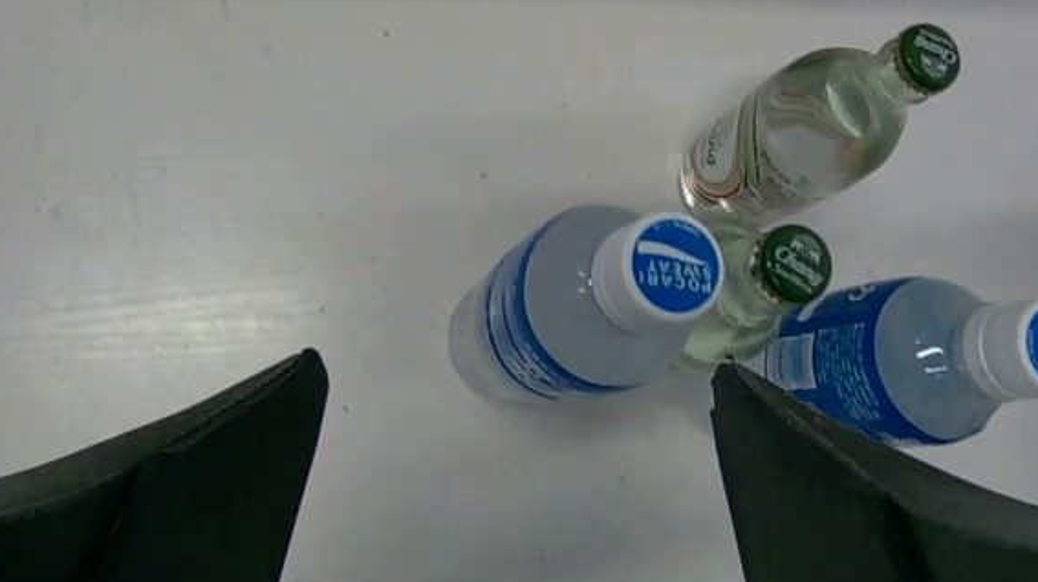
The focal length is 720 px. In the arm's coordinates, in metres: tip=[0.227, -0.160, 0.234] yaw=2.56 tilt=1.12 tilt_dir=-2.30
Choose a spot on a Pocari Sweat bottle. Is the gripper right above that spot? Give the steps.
Pocari Sweat bottle: at (586, 312)
Spot straight below the gripper: (405, 414)
Gap right in the picture: about 0.033 m
Gap up in the picture: about 0.024 m
Picture right, in the arm's axes = (cos(yaw), sin(yaw)) = (cos(2.56), sin(2.56)) = (-0.836, 0.549)
Picture up, in the arm's axes = (-sin(yaw), cos(yaw)) = (-0.549, -0.836)
Move = gap right * picture right + gap up * picture up = 0.033 * (-0.836, 0.549) + 0.024 * (-0.549, -0.836) = (-0.041, -0.002) m
Goal = tip + move = (0.227, -0.160) + (-0.041, -0.002) = (0.186, -0.162) m
Distance to move = sqrt((-0.041)^2 + (-0.002)^2) = 0.041 m
Lined up (within 0.02 m)? 0.041 >= 0.02, so no
